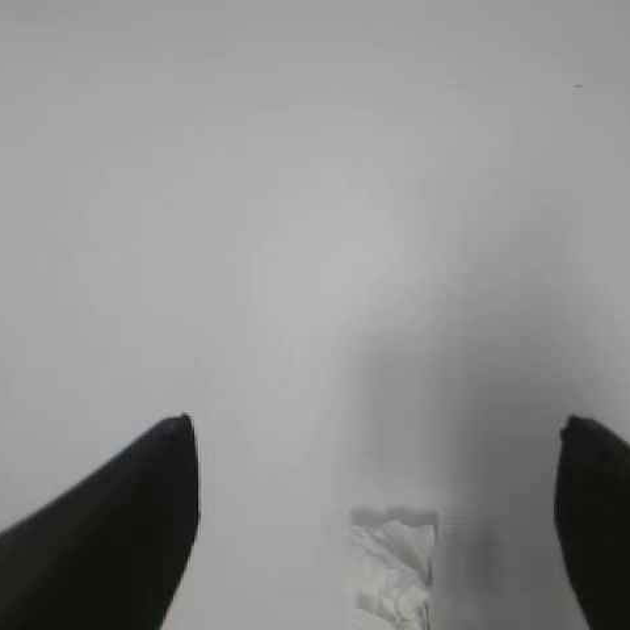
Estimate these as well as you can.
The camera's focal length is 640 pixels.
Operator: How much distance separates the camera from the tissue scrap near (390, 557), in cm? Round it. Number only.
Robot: 33
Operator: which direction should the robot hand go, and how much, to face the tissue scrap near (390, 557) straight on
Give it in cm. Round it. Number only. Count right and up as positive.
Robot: (1, -17)
